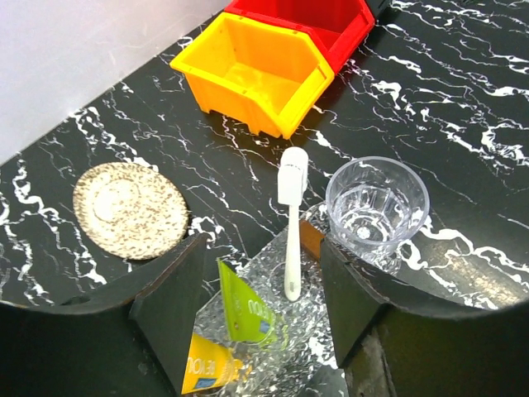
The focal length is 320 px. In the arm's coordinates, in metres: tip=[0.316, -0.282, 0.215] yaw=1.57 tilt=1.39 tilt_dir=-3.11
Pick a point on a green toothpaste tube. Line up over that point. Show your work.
Green toothpaste tube: pixel (250, 320)
Where the gripper would land: (294, 317)
Offset right in the image ≈ -0.020 m
Offset up in the image ≈ -0.021 m
Image right, in the arm's axes = (cos(yaw), sin(yaw)) = (cos(1.57), sin(1.57)) = (0.001, 1.000)
Image up, in the arm's axes = (-sin(yaw), cos(yaw)) = (-1.000, 0.001)
Move = offset right × image right + offset up × image up = -0.020 × (0.001, 1.000) + (-0.021) × (-1.000, 0.001) = (0.021, -0.020) m
Target = tip + move = (0.316, -0.282) + (0.021, -0.020) = (0.337, -0.302) m
Length of the move = √(0.021² + (-0.020)²) = 0.029 m
Lined up before the move (within 0.02 m)? 0.029 ≥ 0.02, so no
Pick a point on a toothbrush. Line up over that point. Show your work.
Toothbrush: pixel (294, 159)
Where the gripper would land: (294, 317)
Offset right in the image ≈ 0.017 m
Offset up in the image ≈ 0.052 m
Image right, in the arm's axes = (cos(yaw), sin(yaw)) = (cos(1.57), sin(1.57)) = (0.001, 1.000)
Image up, in the arm's axes = (-sin(yaw), cos(yaw)) = (-1.000, 0.001)
Move = offset right × image right + offset up × image up = 0.017 × (0.001, 1.000) + 0.052 × (-1.000, 0.001) = (-0.052, 0.017) m
Target = tip + move = (0.316, -0.282) + (-0.052, 0.017) = (0.264, -0.265) m
Length of the move = √((-0.052)² + 0.017²) = 0.055 m
Lined up before the move (within 0.02 m)? 0.055 ≥ 0.02, so no
